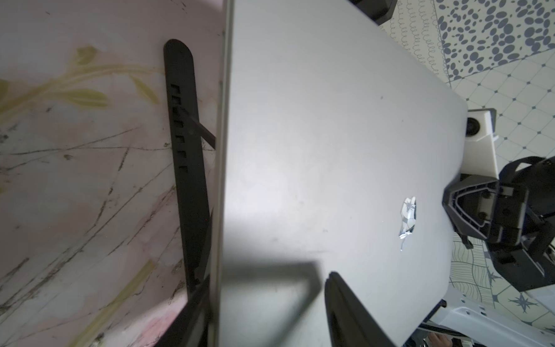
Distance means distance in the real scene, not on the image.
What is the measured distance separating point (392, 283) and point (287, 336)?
104 mm

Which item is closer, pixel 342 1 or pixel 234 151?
pixel 234 151

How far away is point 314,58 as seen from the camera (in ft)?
0.262

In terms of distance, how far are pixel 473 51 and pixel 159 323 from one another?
0.862 m

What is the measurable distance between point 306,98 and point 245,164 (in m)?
0.035

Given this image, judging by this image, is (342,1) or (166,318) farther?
(166,318)

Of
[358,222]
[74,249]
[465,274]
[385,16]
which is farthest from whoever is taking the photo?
[465,274]

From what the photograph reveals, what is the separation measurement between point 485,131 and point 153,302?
1.218ft

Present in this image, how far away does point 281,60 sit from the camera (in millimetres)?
70

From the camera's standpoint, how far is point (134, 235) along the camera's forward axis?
0.535 feet

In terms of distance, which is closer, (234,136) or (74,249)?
(234,136)

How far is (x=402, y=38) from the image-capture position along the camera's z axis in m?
0.663

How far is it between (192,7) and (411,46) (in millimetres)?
695

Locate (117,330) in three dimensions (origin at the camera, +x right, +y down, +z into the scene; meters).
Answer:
(-0.113, 0.104, 0.149)

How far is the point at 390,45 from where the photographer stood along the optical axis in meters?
0.119

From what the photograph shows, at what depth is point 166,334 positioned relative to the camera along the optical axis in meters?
0.065

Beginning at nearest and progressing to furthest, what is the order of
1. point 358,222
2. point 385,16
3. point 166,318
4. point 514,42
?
point 358,222 → point 166,318 → point 385,16 → point 514,42

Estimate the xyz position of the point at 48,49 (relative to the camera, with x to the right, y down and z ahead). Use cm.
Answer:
(-15.4, -7.8, 13.5)

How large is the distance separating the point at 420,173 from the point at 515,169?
223mm

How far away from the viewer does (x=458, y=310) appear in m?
0.400

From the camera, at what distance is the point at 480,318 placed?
398 millimetres

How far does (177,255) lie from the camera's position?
0.614 feet

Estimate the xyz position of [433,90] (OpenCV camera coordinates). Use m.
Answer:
(0.129, -0.065, 0.173)
